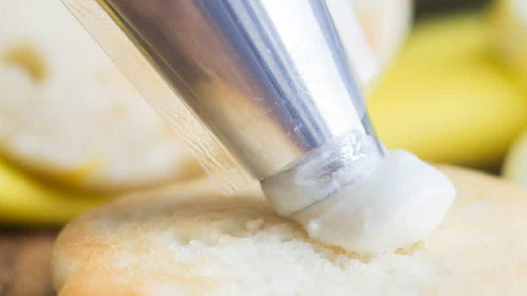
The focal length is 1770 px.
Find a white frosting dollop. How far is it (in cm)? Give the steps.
Pixel: (382, 208)
Edges: (308, 234), (452, 183)
Size in pixels = √((452 − 308)² + (234 − 183)²) = 153 px
True size ≈ 1.5 cm
Depth = focal length × true size ÷ size in pixels = 1770 × 1.5 ÷ 153 = 17.4 cm
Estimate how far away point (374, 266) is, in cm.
17.4
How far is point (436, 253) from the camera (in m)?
0.176
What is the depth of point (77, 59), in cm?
22.3
